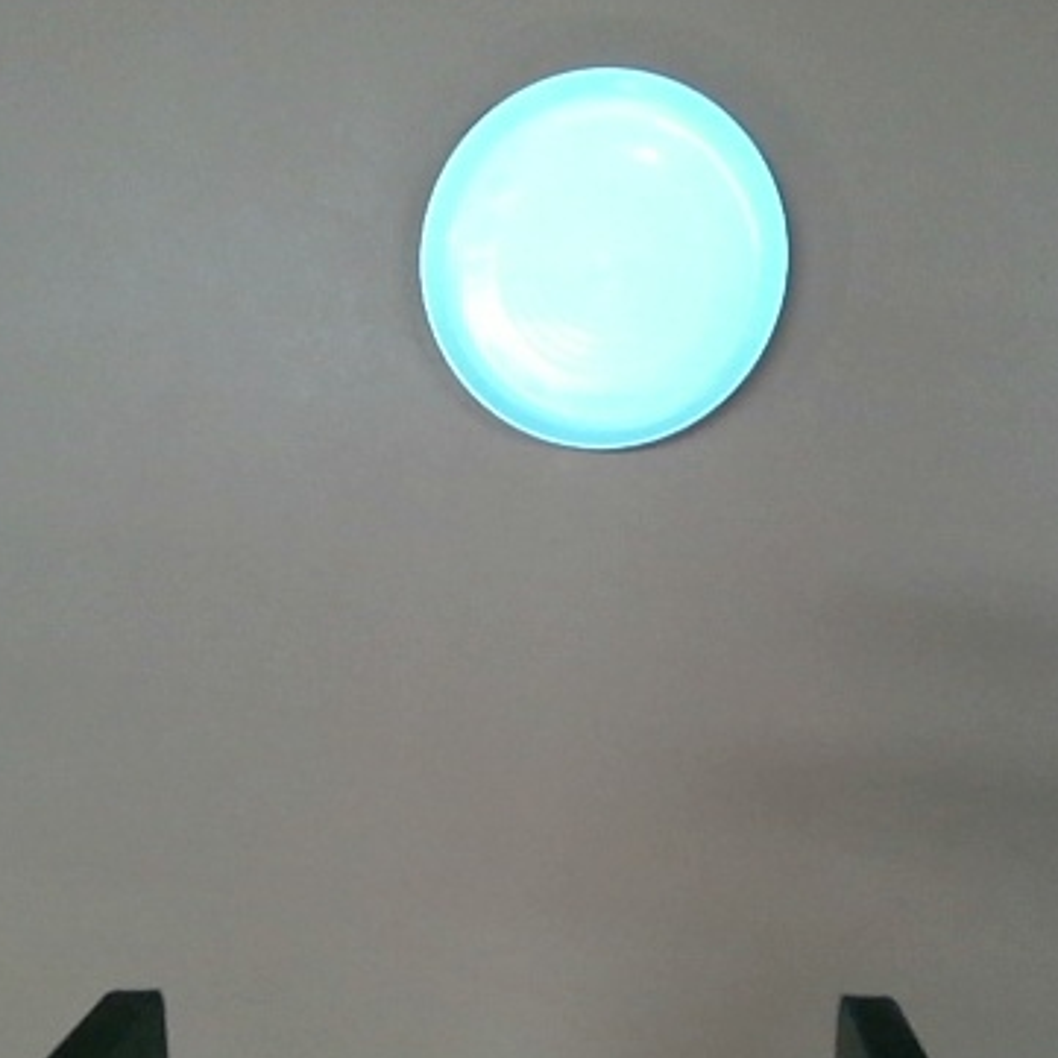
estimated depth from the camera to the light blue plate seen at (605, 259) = 22.9 in.
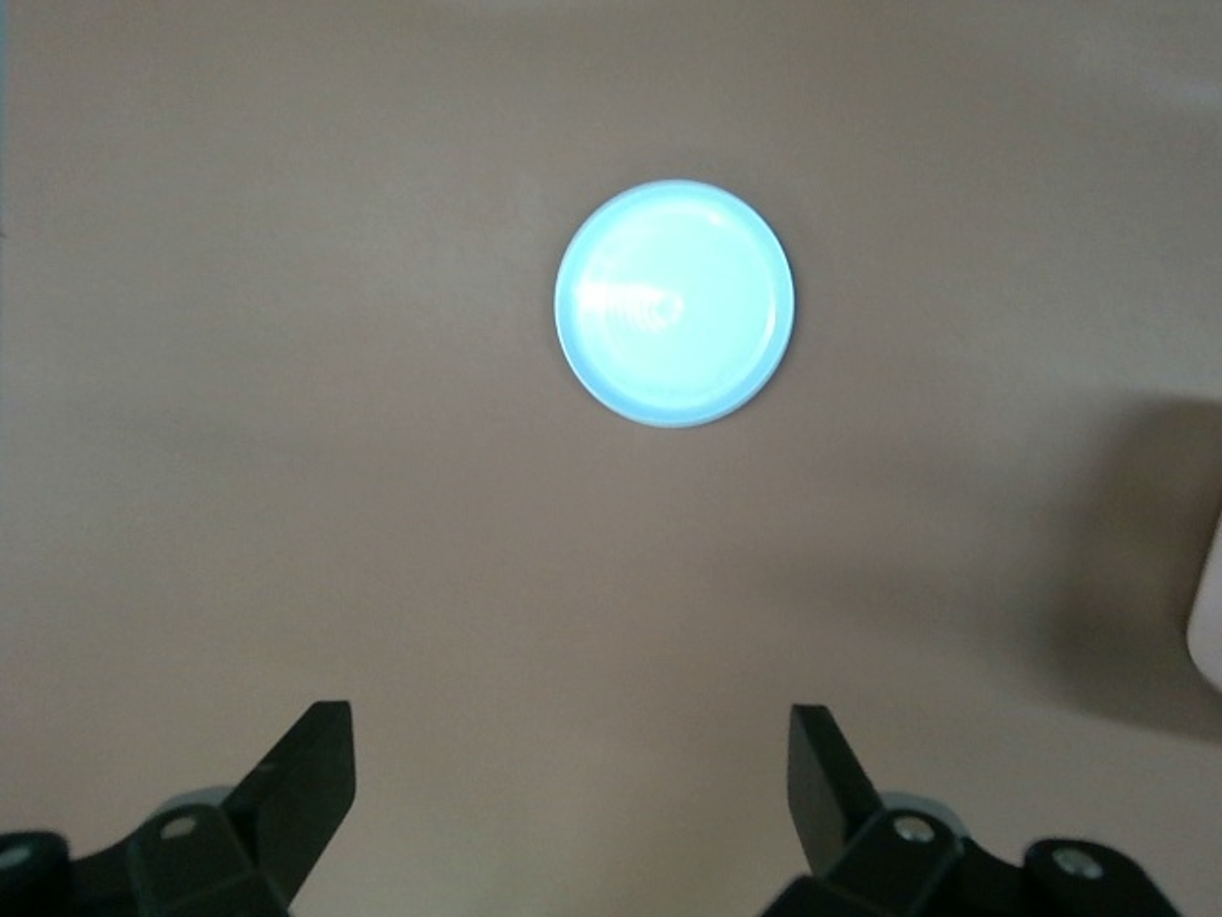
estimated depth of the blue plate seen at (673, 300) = 23.1 in.
